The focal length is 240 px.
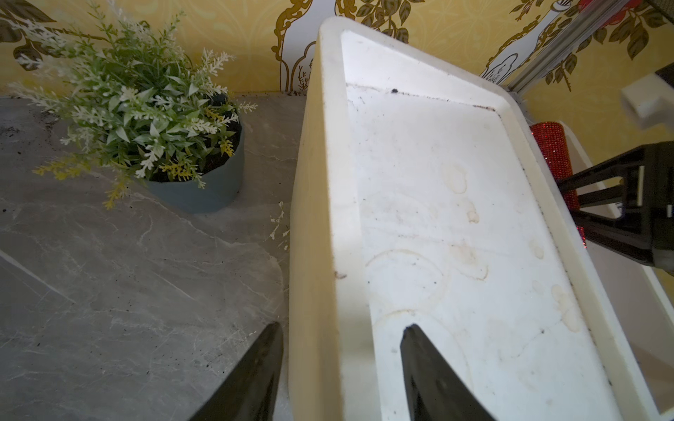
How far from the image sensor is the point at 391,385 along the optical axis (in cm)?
11.4

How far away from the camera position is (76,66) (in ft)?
0.574

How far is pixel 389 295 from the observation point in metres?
0.130

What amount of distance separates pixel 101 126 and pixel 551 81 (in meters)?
0.981

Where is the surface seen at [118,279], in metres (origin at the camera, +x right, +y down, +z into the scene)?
(-0.281, 0.090, 0.300)

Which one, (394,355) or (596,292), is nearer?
(394,355)

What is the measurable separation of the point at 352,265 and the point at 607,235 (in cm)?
18.8

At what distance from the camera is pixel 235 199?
377 millimetres

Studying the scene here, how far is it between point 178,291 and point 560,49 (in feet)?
3.290

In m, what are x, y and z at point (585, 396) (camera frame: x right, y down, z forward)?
(0.145, 0.106, 0.138)

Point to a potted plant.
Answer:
(146, 120)

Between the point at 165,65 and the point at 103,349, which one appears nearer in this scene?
the point at 165,65

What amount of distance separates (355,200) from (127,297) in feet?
1.154

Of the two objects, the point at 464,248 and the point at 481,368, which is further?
the point at 464,248

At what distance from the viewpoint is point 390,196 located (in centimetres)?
15.4

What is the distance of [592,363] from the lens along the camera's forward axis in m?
0.148

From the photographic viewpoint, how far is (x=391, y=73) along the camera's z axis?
18.3 cm

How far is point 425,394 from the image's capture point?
7.2cm
